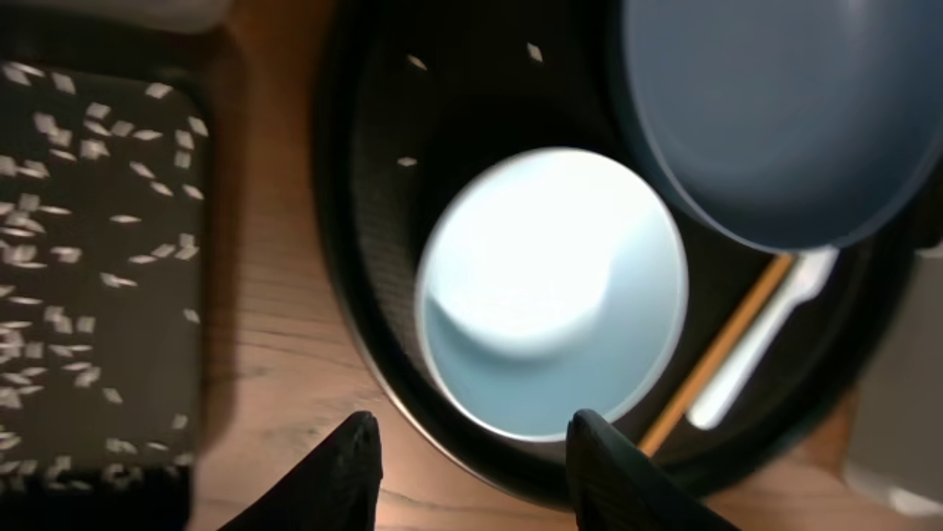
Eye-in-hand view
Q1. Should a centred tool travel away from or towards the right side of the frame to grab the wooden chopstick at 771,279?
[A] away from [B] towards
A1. B

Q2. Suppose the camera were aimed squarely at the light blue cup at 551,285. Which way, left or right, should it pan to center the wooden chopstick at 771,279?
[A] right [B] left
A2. A

